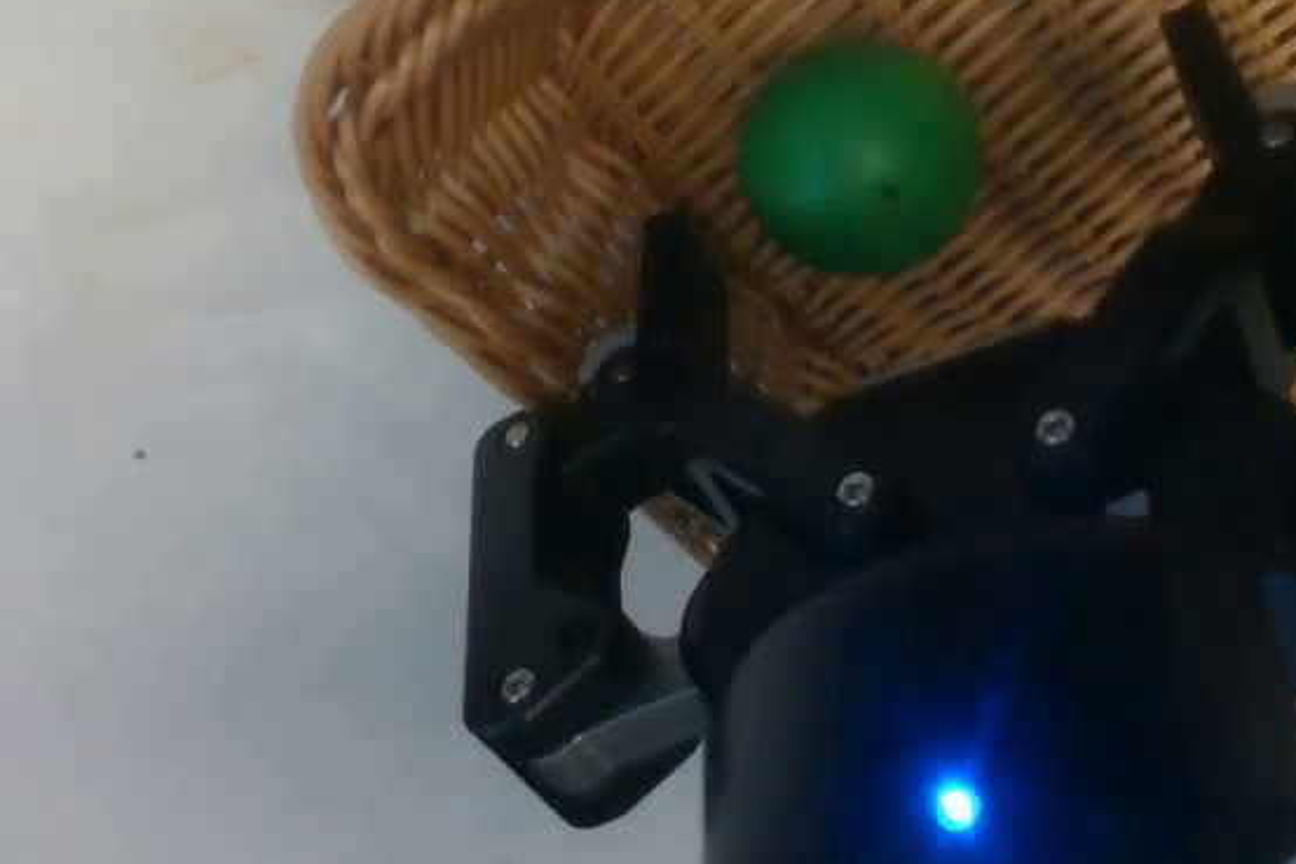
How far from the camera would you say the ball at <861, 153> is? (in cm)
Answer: 24.6
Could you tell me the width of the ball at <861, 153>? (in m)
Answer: 0.045
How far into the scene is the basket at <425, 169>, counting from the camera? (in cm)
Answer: 25.0
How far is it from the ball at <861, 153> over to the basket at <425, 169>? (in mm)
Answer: 76
